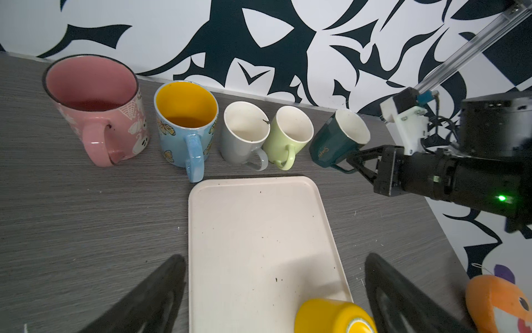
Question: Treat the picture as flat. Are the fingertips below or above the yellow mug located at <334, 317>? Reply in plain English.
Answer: In the picture, the fingertips are above the yellow mug located at <334, 317>.

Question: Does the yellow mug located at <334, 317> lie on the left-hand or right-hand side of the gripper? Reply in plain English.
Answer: To grasp the yellow mug located at <334, 317>, the jaws have to slide right.

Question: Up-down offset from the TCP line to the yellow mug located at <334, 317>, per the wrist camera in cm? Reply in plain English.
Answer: Aligning the fingers with the yellow mug located at <334, 317>, as seen in the wrist camera, takes a vertical move of 18.5 centimetres down.

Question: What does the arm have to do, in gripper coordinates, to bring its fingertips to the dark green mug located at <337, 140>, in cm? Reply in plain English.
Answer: The hand-frame displacement from the fingertips to the dark green mug located at <337, 140> is 12.4 centimetres right, 4.0 centimetres down and 26.6 centimetres forward.

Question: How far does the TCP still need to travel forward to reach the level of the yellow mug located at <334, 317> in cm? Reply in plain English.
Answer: The approach depth from the fingertips to the yellow mug located at <334, 317> is about 6.5 centimetres.

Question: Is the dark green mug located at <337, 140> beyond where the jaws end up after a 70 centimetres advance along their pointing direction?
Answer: No.

